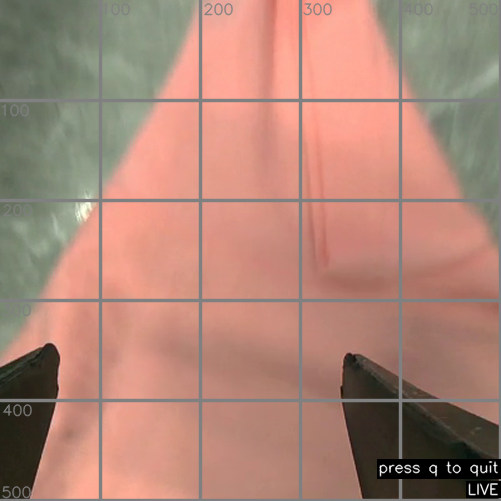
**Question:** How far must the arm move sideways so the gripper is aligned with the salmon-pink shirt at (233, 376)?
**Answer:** 1.2cm to the right

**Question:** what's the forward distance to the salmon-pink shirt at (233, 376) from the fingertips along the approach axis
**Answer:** 3.6cm

